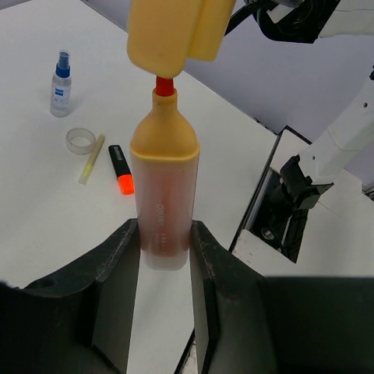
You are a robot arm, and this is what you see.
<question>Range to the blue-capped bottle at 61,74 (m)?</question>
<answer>0.506 m</answer>
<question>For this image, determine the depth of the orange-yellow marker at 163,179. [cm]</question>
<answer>10.5 cm</answer>
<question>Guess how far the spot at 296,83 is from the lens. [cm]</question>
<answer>78.2 cm</answer>
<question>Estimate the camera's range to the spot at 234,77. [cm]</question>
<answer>83.7 cm</answer>
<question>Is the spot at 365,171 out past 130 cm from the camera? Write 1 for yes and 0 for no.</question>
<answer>0</answer>
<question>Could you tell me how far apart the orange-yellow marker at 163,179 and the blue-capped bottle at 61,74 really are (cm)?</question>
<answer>48.6 cm</answer>
